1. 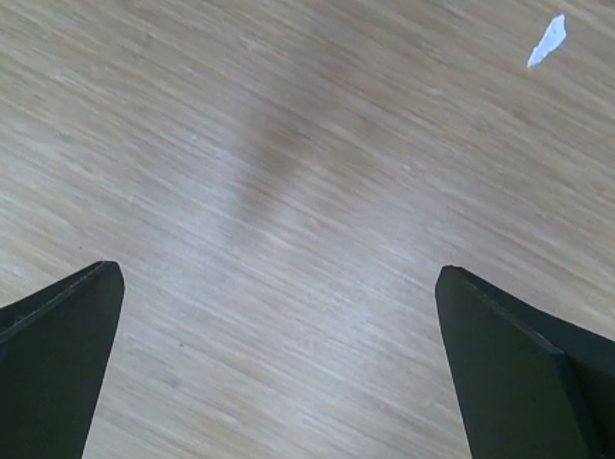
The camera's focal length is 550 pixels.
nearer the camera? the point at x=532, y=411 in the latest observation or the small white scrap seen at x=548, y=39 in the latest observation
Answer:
The point at x=532, y=411 in the latest observation
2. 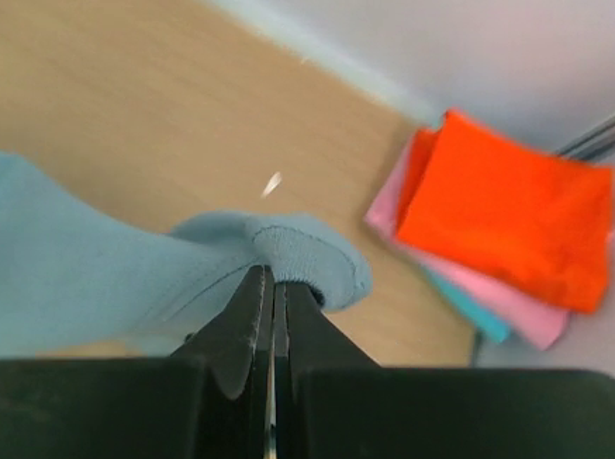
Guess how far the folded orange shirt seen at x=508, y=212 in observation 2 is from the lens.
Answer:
About 23.3 inches
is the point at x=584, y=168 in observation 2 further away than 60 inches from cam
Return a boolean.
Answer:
False
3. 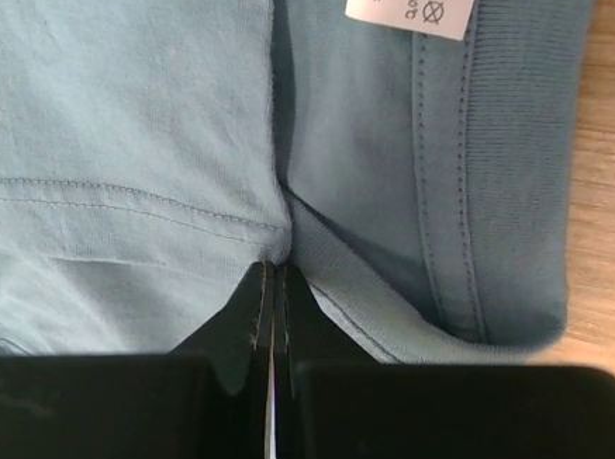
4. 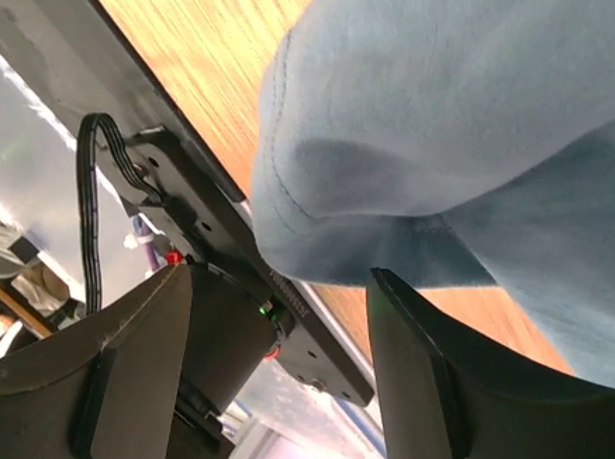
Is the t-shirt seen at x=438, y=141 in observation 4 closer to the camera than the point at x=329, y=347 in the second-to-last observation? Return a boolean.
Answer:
False
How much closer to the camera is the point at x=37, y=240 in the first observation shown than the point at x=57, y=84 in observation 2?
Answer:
10.8 inches
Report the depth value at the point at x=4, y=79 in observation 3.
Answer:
About 5.9 inches
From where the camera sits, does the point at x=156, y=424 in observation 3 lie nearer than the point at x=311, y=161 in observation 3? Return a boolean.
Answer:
True
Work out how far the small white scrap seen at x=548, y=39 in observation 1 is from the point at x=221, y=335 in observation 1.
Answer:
About 9.3 inches
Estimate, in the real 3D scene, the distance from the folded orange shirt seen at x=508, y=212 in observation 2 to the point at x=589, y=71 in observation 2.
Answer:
About 7.8 inches
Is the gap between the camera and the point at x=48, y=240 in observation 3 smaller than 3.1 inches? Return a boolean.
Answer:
False
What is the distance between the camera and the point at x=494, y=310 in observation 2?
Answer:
About 24.3 inches
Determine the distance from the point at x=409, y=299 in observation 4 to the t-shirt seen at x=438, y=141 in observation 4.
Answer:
About 1.3 inches
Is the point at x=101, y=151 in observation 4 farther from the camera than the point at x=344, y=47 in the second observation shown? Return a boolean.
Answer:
False
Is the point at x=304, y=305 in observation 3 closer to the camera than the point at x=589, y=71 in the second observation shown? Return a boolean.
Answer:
True
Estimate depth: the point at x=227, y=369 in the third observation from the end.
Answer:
About 3.0 inches
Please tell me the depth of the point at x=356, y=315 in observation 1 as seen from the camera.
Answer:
About 12.3 inches
